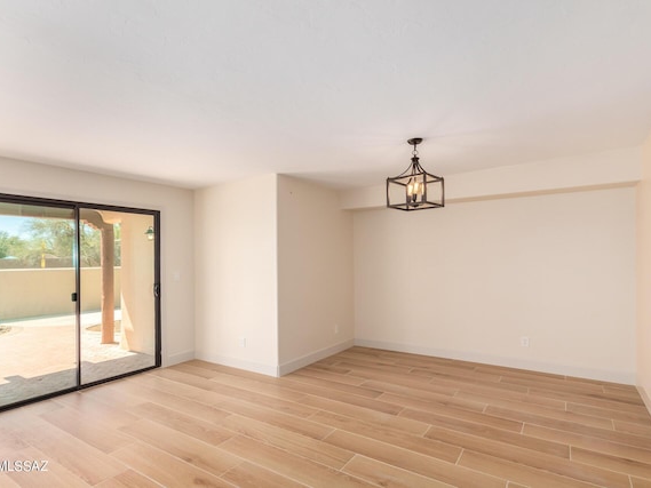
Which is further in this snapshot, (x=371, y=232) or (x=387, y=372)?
(x=371, y=232)

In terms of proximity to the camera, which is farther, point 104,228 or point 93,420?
point 104,228

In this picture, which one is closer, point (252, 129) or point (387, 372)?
point (252, 129)

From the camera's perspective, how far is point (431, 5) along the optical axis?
1571mm

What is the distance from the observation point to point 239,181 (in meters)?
4.97

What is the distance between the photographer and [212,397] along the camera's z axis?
12.7ft

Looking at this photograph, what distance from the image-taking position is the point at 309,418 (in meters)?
3.35

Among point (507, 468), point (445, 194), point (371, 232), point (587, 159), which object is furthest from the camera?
point (371, 232)

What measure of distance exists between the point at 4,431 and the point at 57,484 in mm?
1216

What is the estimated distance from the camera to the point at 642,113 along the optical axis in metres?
2.86

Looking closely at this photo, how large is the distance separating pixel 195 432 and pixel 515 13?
352 cm

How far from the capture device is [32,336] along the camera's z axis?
3.84 metres

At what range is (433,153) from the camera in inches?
151

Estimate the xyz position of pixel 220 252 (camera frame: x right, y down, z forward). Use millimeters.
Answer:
(-1468, 112, 5178)

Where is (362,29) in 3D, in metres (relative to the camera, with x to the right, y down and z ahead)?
(0.17, -0.98, 1.72)

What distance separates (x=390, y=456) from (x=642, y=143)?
371cm

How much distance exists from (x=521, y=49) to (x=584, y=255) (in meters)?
3.45

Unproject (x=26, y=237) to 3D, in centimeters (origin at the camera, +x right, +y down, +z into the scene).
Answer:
(-309, -7, 380)

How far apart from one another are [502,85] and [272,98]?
1.43 meters

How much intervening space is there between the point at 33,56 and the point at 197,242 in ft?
12.3

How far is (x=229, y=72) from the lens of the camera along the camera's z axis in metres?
2.08

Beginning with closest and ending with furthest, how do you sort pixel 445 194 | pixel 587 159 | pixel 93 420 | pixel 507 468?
pixel 507 468 → pixel 93 420 → pixel 587 159 → pixel 445 194

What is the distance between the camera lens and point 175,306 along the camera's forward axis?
5210mm
